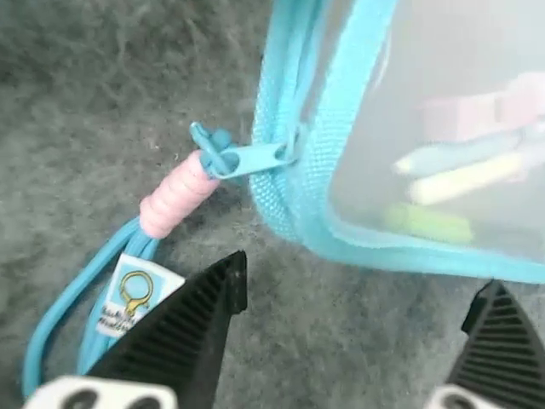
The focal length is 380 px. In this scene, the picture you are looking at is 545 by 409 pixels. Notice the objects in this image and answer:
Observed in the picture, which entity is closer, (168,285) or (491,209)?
(168,285)

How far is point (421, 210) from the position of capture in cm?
19.4

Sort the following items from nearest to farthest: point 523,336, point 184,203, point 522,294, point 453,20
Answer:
point 523,336 → point 184,203 → point 453,20 → point 522,294

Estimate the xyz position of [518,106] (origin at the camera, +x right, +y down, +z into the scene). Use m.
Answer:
(0.128, -0.053, 0.208)

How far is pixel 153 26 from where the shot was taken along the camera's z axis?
6.09 inches

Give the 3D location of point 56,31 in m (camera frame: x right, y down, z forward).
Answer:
(-0.085, -0.066, 0.145)

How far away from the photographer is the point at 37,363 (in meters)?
0.143

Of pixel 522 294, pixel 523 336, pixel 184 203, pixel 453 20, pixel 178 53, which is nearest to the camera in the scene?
pixel 523 336

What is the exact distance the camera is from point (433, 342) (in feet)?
0.654

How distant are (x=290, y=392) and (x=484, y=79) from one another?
18.2cm

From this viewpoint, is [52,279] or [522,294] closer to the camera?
[52,279]

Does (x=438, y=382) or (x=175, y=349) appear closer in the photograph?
(x=175, y=349)

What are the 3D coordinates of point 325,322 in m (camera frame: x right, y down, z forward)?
(0.021, 0.055, 0.181)

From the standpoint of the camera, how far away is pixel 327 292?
18.1 centimetres

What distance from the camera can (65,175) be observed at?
0.148 meters

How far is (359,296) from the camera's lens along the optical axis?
18.5cm

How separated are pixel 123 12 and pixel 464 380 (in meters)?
0.166

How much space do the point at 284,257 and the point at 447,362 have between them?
108mm

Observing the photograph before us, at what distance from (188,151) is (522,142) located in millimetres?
179

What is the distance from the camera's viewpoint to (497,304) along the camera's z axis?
0.098m

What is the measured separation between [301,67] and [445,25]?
0.081m

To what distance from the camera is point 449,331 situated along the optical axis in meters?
0.202
